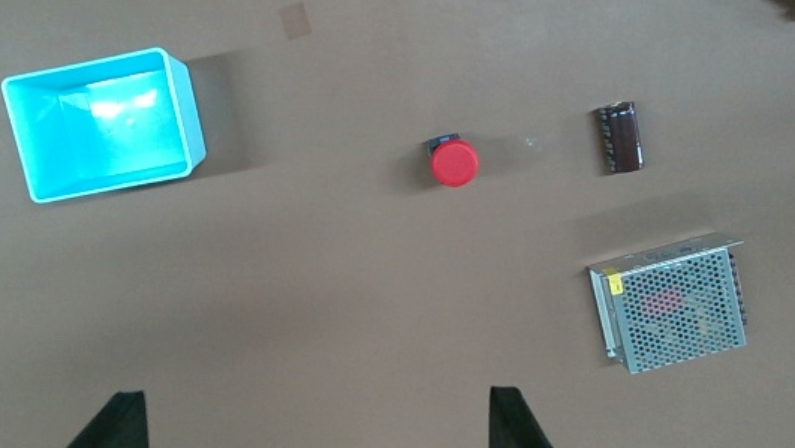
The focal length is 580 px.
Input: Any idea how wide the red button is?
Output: Looks like 1.5in.
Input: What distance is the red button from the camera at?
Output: It's 18.8in away.
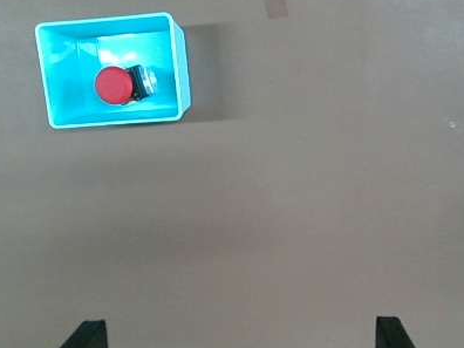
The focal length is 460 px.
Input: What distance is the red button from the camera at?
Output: It's 18.3in away.
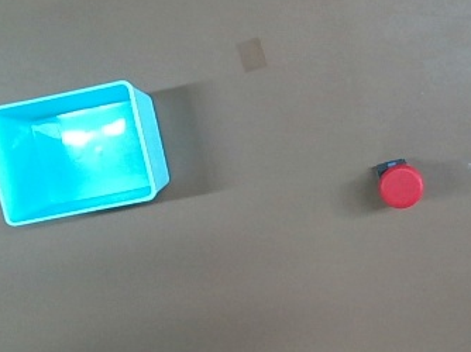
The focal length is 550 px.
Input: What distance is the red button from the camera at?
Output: It's 18.9in away.
